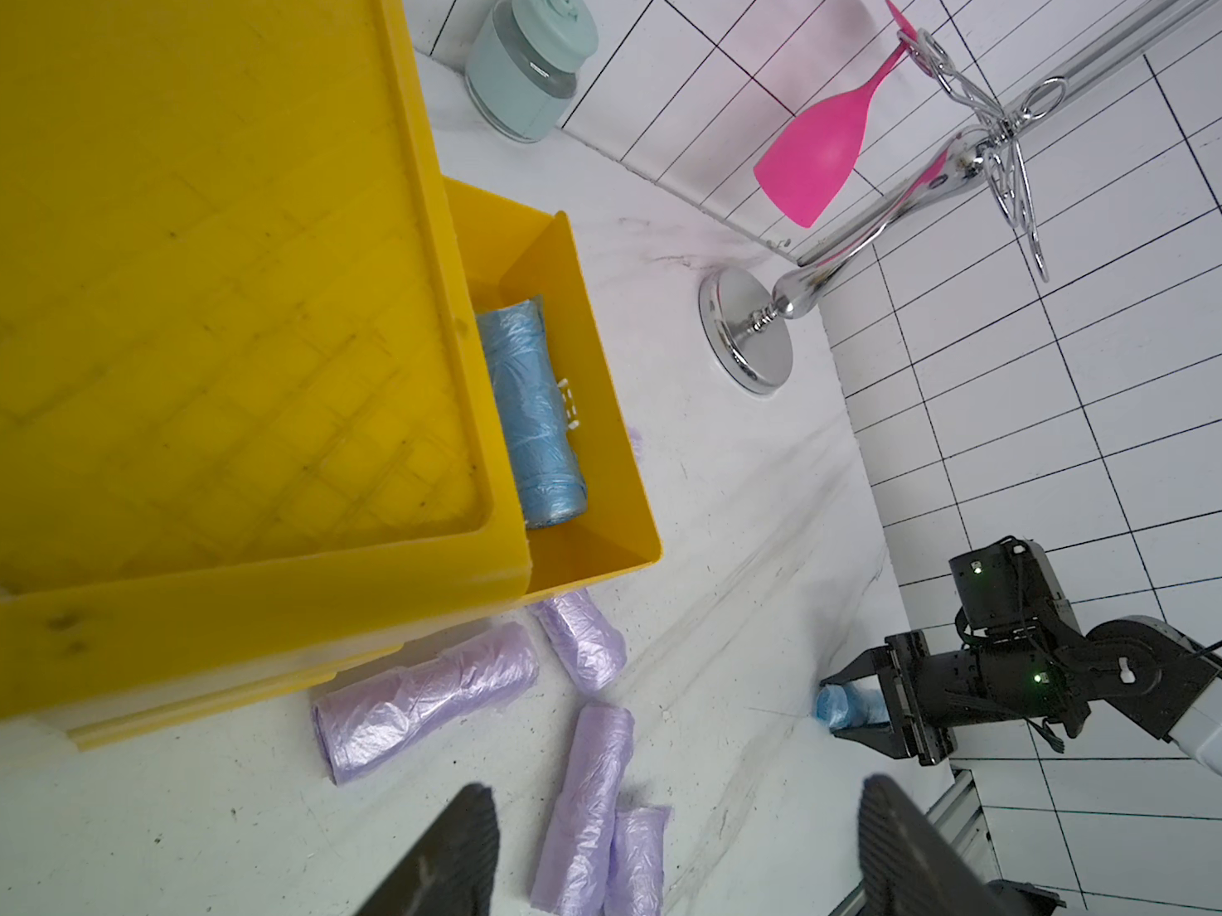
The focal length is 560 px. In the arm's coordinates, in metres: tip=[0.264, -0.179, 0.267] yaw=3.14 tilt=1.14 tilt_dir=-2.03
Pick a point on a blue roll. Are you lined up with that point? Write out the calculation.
Blue roll: pixel (551, 490)
Where the gripper would land if lowered vertically: (283, 798)
Offset right in the picture ≈ 0.058 m
Offset up in the picture ≈ 0.127 m
Picture right, in the arm's axes = (cos(yaw), sin(yaw)) = (cos(3.14), sin(3.14)) = (-1.000, 0.002)
Picture up, in the arm's axes = (-sin(yaw), cos(yaw)) = (-0.002, -1.000)
Move = offset right × picture right + offset up × picture up = 0.058 × (-1.000, 0.002) + 0.127 × (-0.002, -1.000) = (-0.058, -0.127) m
New position = tip + move = (0.264, -0.179) + (-0.058, -0.127) = (0.206, -0.306) m
Distance to move = √((-0.058)² + (-0.127)²) = 0.140 m
Lined up (within 0.02 m)? 0.140 ≥ 0.02, so no
